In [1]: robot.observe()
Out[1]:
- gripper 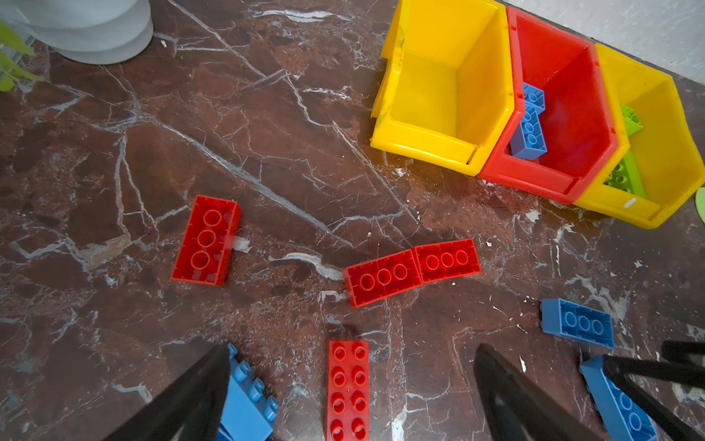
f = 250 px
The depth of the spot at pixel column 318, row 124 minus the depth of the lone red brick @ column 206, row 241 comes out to 7.4 centimetres.
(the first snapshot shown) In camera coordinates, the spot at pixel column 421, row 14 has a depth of 29.0 centimetres.
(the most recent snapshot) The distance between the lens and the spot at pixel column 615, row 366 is 19.3 centimetres.
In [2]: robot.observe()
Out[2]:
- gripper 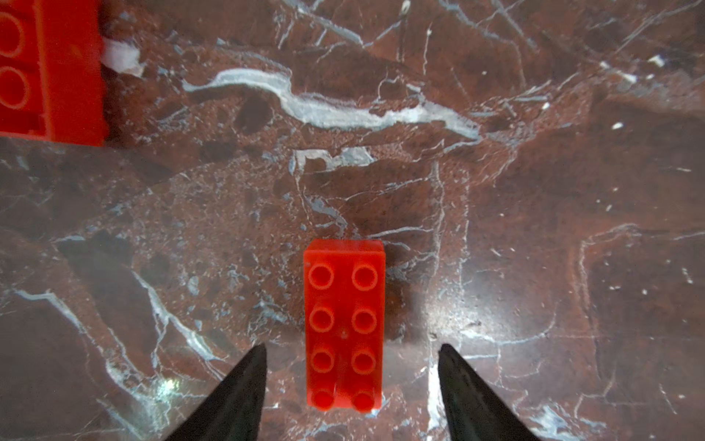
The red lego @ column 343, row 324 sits 9.7 centimetres from the camera.
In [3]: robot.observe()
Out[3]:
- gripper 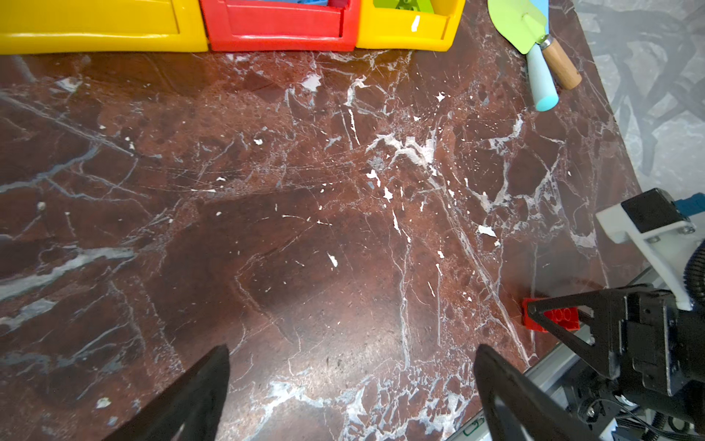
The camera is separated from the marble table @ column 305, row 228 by 21.2 centimetres.
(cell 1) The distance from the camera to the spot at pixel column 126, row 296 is 19.0 centimetres.
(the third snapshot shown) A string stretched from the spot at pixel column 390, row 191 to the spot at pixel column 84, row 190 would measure 23.3 centimetres.
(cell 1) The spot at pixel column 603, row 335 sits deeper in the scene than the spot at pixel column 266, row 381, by 5.6 centimetres.
